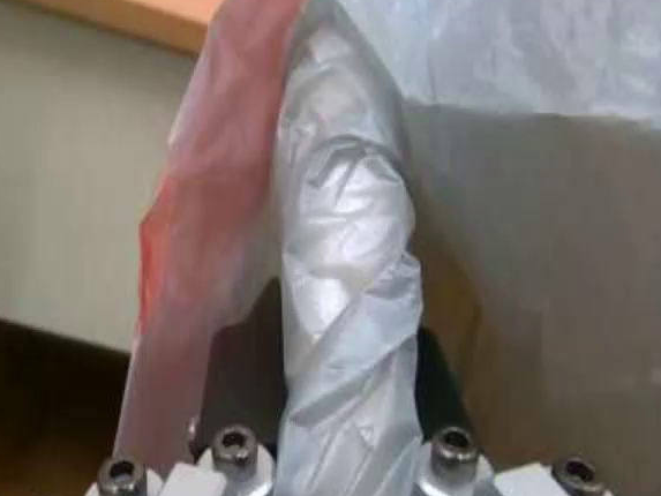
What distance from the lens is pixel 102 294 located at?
0.327m

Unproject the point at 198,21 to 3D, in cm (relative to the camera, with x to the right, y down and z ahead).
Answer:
(-6.5, -8.3, 27.7)

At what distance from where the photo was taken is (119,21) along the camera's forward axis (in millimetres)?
270

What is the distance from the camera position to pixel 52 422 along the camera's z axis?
553 millimetres

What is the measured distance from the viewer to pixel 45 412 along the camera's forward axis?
55.7 cm

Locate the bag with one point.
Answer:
(346, 261)

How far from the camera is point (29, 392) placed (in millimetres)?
566

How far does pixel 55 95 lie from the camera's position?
0.941 feet

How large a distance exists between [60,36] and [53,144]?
0.044 m

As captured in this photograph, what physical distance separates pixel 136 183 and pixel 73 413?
355 millimetres

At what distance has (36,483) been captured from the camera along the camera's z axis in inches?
19.37

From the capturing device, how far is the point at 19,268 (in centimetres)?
31.6

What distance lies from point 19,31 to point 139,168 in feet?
0.254

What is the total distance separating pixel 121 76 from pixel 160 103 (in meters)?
0.022

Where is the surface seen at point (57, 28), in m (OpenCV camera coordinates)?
(-0.137, -0.083, 0.276)
